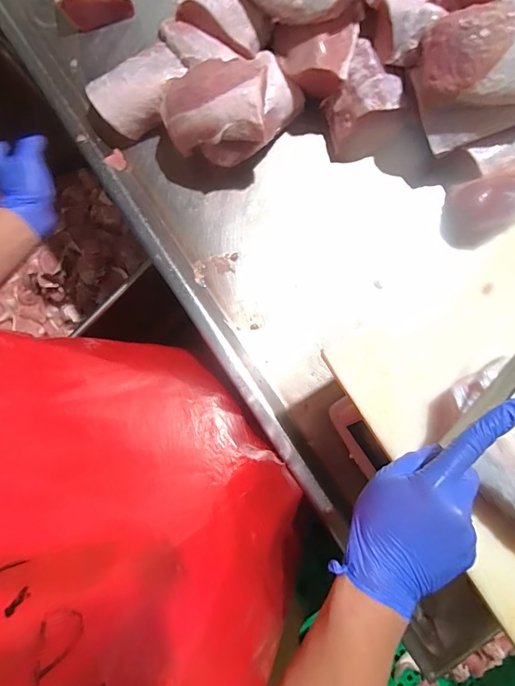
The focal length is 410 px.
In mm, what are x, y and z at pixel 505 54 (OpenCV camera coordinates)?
(314, -366, 498)

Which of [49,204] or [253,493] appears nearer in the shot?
[253,493]

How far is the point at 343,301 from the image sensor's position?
62.9 centimetres

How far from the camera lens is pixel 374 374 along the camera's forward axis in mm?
576

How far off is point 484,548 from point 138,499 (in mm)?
344

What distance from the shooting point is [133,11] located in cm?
72.2

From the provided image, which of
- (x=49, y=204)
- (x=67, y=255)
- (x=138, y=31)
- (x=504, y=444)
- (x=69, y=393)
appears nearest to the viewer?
(x=69, y=393)

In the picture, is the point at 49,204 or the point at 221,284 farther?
the point at 221,284

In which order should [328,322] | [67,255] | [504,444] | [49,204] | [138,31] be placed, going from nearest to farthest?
[504,444] → [49,204] → [328,322] → [138,31] → [67,255]

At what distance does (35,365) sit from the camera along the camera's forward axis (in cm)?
26.2

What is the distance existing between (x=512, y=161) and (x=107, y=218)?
3.623 feet

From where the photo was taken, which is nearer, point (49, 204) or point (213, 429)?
point (213, 429)

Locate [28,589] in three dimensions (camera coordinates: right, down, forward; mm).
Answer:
(-93, 101, 177)

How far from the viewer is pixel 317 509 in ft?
1.86

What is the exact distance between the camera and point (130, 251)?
128.0 cm

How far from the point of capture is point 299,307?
2.087 ft

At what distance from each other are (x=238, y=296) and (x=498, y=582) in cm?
47.5

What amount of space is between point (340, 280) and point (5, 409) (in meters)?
0.51

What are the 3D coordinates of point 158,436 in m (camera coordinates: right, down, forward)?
(-0.072, 0.068, 0.307)

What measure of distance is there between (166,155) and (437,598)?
775 millimetres

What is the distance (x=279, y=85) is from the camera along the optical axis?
0.62m

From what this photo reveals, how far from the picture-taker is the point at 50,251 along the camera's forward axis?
1187mm
